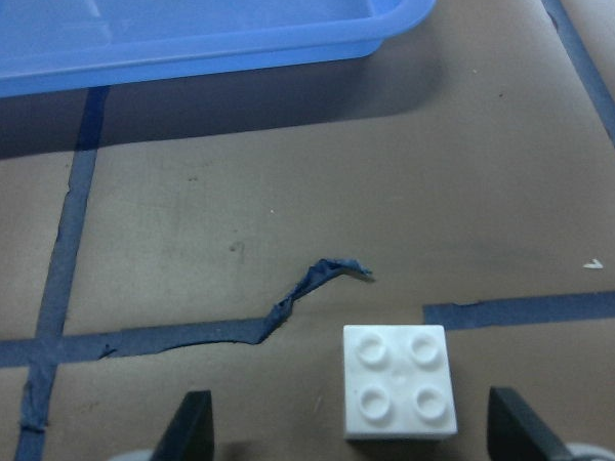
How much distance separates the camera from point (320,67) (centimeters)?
About 23.8 cm

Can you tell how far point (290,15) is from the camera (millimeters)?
About 258 mm

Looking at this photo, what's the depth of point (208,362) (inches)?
About 6.6 in

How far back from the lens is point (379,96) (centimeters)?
About 22.7 cm

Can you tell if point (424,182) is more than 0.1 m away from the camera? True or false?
True

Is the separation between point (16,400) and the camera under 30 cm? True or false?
True

